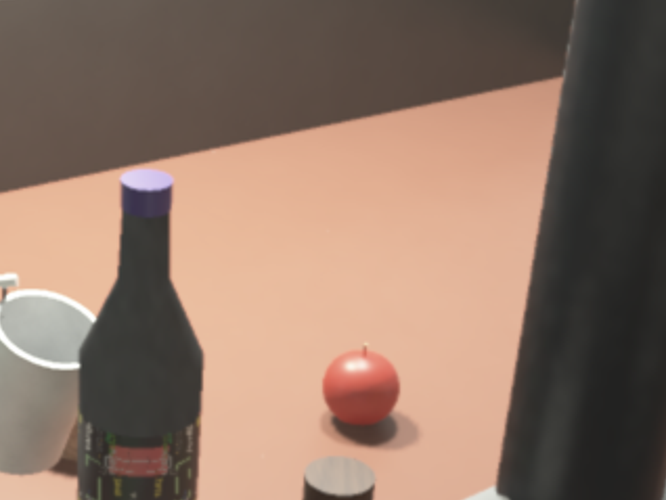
The real-world distance between pixel <350, 385> and the mug at <15, 388> is approximately 311 mm.
The z-distance from the camera to the bottle at <139, 432> is 992 mm.
Seen from the camera, the mug at <15, 388> lies at a depth of 1064 mm.
When pixel <350, 385> and pixel <631, 478> are compared by distance to the camera, the closer is pixel <631, 478>.
